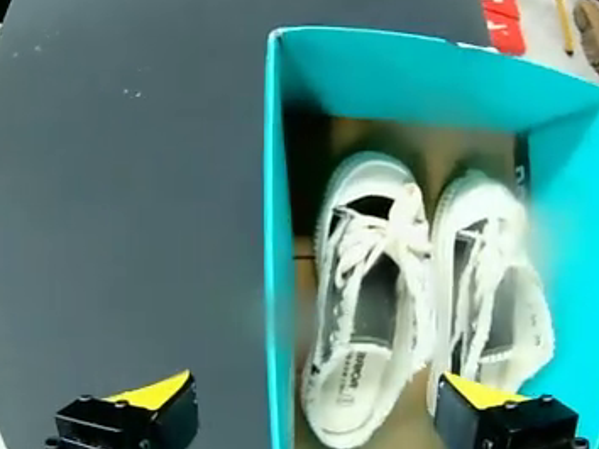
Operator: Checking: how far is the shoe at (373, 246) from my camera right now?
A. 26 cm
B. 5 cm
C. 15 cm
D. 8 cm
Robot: A
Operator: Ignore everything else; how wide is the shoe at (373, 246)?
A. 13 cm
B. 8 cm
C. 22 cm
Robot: B
